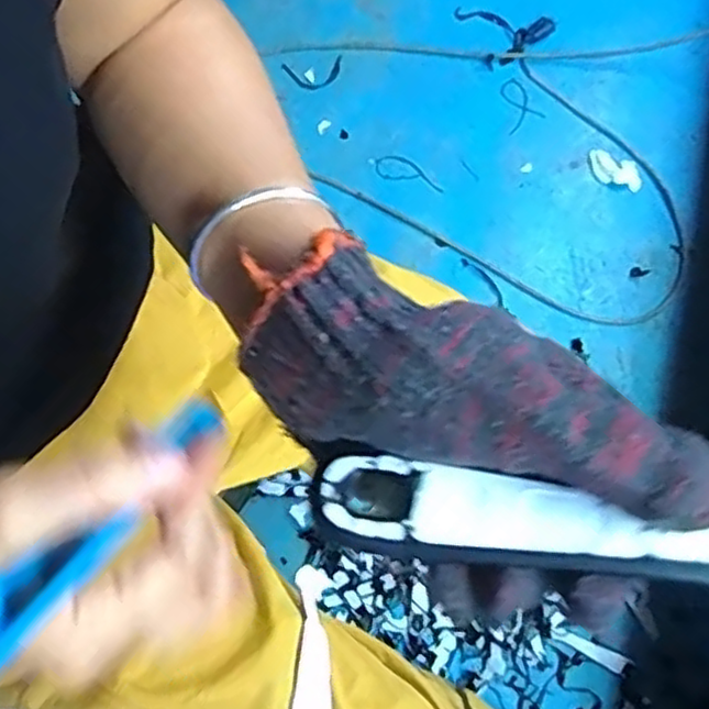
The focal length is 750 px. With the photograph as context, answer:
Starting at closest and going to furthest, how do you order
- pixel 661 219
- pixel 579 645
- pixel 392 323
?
pixel 392 323
pixel 579 645
pixel 661 219

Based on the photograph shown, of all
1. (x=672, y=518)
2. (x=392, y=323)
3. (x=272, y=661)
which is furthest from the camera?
(x=272, y=661)

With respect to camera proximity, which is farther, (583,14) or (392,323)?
(583,14)

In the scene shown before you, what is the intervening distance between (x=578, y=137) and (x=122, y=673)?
1.070m

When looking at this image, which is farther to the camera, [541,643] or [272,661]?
[541,643]

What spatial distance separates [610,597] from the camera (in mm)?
224

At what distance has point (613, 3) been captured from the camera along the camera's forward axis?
1.297 meters

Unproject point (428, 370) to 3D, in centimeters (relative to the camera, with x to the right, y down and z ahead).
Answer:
(2.1, 0.5, 22.1)

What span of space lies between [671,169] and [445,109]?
1.196 feet

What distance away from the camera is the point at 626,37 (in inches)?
49.67

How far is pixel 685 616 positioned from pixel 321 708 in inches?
29.22

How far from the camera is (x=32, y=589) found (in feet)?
0.707

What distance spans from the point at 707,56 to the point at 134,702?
128.9cm

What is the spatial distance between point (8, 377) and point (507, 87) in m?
1.079

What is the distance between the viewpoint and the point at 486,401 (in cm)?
21.7

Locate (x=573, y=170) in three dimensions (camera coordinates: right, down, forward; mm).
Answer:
(343, -288, 1203)

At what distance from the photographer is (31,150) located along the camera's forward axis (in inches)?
9.80

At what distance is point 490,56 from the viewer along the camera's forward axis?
1.242m

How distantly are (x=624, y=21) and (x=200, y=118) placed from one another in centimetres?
119.4

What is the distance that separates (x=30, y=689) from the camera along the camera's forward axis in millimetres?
429

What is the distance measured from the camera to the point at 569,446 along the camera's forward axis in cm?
21.3

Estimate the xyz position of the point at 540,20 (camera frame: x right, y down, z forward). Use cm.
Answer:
(30.1, -54.2, 124.8)

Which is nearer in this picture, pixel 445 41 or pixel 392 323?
pixel 392 323
